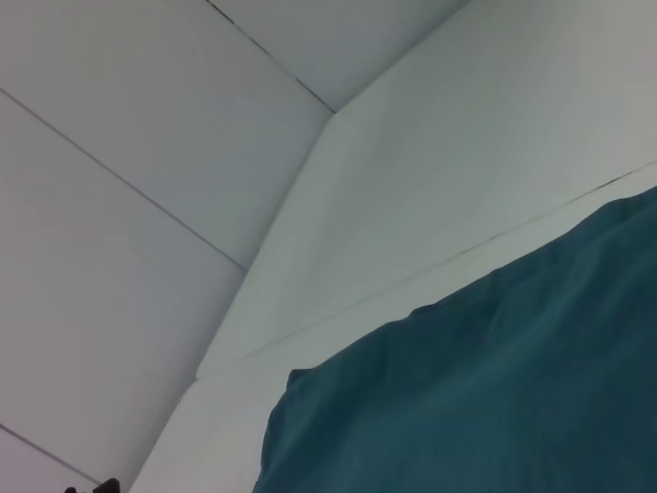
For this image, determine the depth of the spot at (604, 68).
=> 62.6 centimeters.
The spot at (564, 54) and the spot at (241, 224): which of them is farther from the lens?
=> The spot at (241, 224).
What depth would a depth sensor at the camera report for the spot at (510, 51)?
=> 83.6 centimeters.
